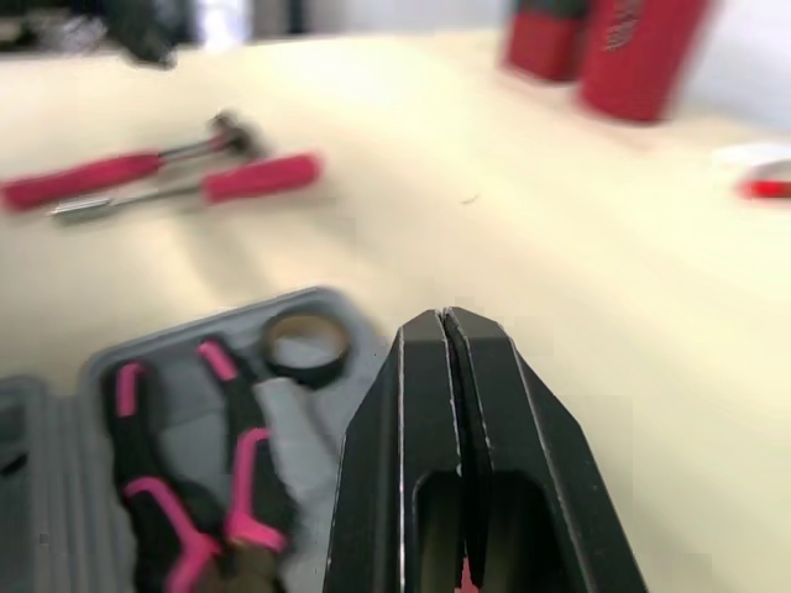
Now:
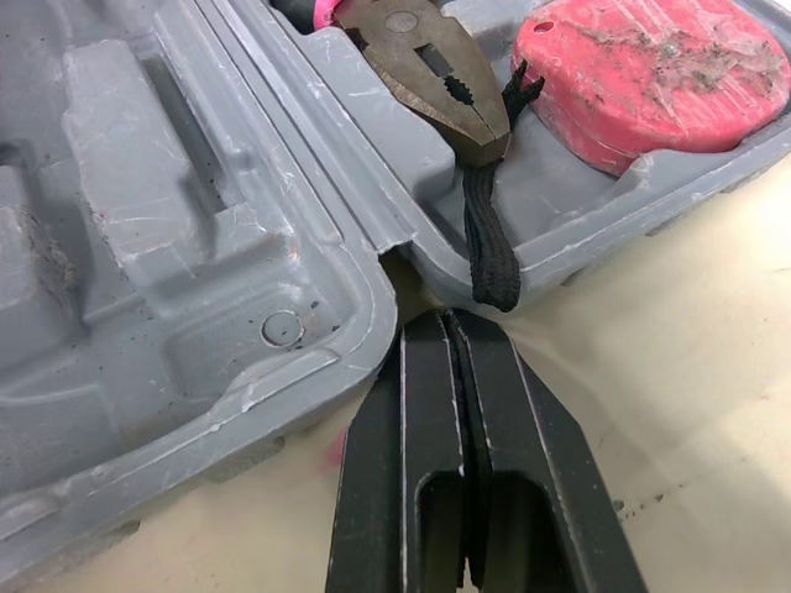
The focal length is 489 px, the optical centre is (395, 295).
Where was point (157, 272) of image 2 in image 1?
out of view
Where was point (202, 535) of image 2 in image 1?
out of view
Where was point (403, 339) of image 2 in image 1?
on the gripper
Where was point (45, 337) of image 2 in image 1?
out of view
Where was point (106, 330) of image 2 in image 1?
out of view
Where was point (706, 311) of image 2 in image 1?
out of view
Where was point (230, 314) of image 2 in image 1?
out of view
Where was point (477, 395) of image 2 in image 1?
on the gripper
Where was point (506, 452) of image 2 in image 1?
on the gripper
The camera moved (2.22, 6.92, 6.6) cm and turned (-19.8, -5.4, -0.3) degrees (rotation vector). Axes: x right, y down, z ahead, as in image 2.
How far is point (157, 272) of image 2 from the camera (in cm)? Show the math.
Match in image 1: out of view, so can't triangulate
Estimated depth ≈ 8.3 cm
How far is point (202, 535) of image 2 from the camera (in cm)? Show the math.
Match in image 1: out of view, so can't triangulate
Estimated depth ≈ 8.0 cm
